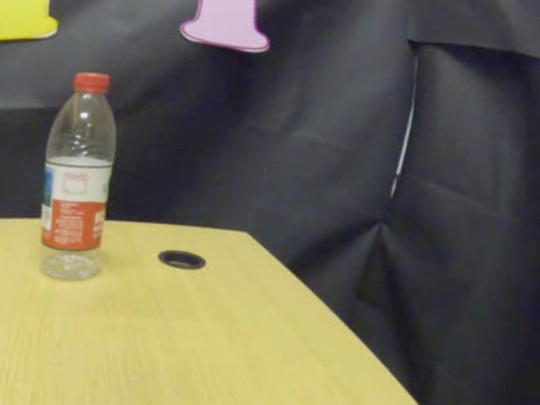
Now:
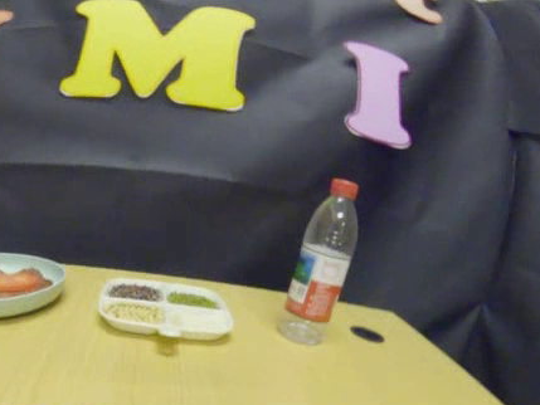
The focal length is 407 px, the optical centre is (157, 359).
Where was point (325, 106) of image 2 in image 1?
[157, 17]
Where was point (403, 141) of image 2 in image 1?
[259, 45]
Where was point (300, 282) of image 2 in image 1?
[45, 204]
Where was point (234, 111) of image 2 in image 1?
[46, 37]
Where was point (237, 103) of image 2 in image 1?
[49, 29]
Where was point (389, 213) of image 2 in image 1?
[252, 124]
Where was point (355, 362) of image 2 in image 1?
[139, 298]
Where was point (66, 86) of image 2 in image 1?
out of view
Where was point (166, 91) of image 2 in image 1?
out of view
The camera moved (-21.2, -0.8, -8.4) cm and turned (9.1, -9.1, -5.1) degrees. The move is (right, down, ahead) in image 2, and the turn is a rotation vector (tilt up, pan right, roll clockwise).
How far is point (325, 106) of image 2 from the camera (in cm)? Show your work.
In image 1: (157, 17)
Lens distortion: too large to triangulate
Estimated depth: about 62.5 cm
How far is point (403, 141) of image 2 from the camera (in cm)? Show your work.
In image 1: (259, 45)
Lens distortion: too large to triangulate
Estimated depth: about 64.2 cm
